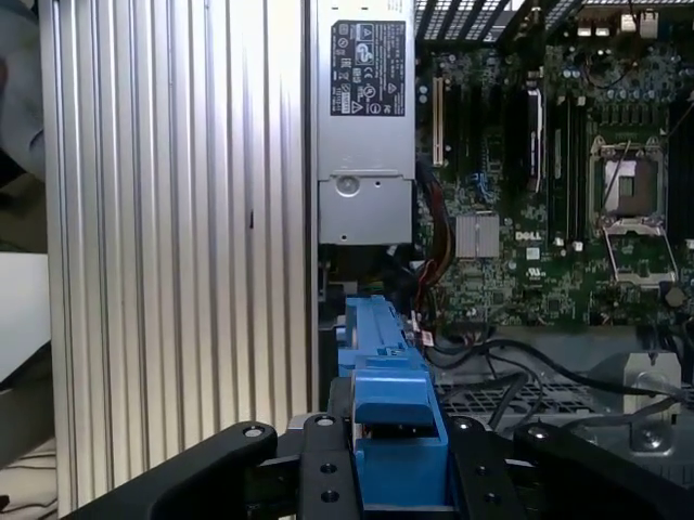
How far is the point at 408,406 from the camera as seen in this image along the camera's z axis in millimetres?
107

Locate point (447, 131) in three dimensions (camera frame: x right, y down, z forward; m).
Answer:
(0.103, -0.137, 0.436)

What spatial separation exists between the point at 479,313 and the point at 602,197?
0.172 metres

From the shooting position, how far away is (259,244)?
0.469 meters

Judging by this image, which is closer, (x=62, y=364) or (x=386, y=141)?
(x=386, y=141)

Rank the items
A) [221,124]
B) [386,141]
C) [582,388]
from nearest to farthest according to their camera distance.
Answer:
[386,141], [582,388], [221,124]

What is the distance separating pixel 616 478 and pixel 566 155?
41.1 centimetres

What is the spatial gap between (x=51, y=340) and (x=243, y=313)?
8.85 inches

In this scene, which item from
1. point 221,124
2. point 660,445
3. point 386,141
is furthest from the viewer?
point 221,124

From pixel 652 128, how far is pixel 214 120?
0.458 metres

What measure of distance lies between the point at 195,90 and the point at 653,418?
538 mm

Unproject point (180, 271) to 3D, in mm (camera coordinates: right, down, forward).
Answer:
(-182, 6, 470)

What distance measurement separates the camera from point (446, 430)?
0.353 feet

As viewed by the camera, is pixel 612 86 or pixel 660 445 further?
pixel 612 86

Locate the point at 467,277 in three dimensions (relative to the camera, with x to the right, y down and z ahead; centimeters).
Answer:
(12.5, 1.2, 44.1)

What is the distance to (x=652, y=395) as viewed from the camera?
35.5cm

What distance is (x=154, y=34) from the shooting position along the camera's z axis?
462 mm

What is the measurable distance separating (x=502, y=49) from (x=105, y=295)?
0.500 meters

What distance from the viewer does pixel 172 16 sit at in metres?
0.463

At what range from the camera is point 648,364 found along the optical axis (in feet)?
1.184

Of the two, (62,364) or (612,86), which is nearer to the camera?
(612,86)

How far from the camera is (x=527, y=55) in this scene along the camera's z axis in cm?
39.2

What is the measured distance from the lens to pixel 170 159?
471 millimetres
